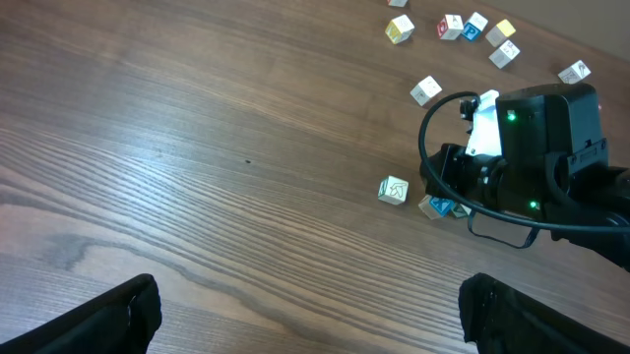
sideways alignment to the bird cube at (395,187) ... Right 10.9 centimetres
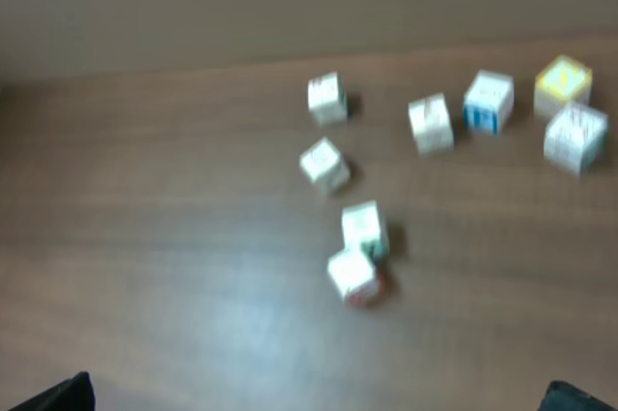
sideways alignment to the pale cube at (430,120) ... Right 9.2 centimetres
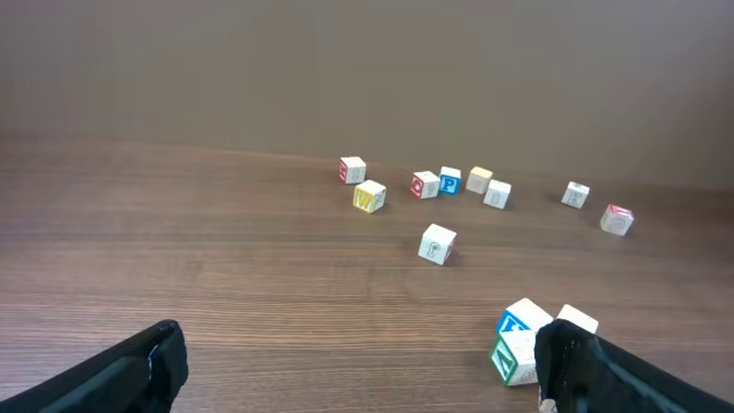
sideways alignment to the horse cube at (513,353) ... Right 11.1 centimetres
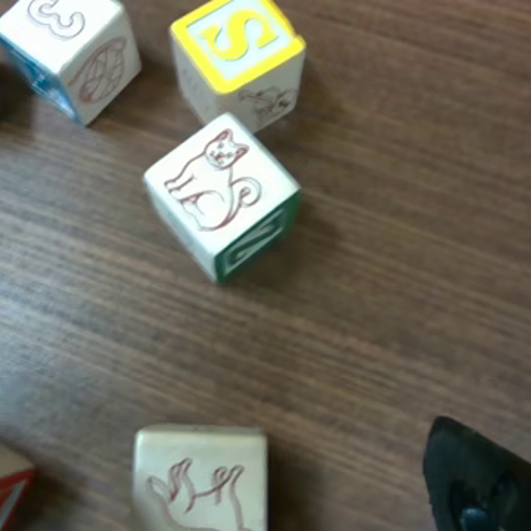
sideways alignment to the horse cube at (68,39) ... Left 4.3 centimetres
